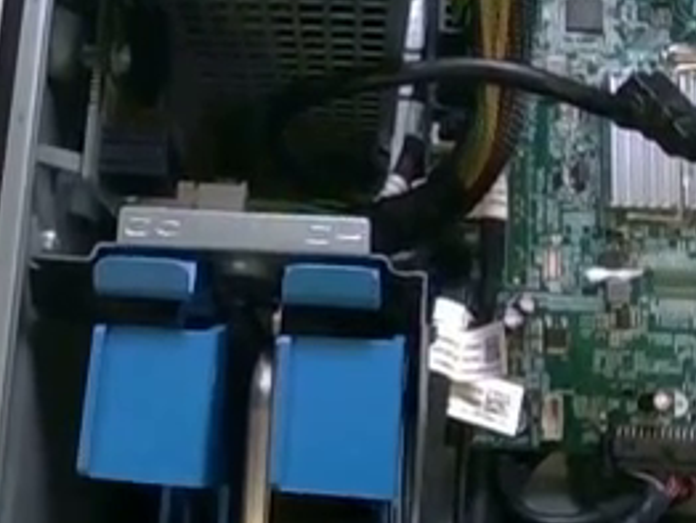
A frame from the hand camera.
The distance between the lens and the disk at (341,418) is 0.176 metres.
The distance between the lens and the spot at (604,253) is 0.322 metres.
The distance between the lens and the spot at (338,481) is 0.174 metres.
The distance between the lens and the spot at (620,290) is 0.318 metres.
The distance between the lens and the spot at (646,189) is 0.320 metres.
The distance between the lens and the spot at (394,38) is 0.231 metres.
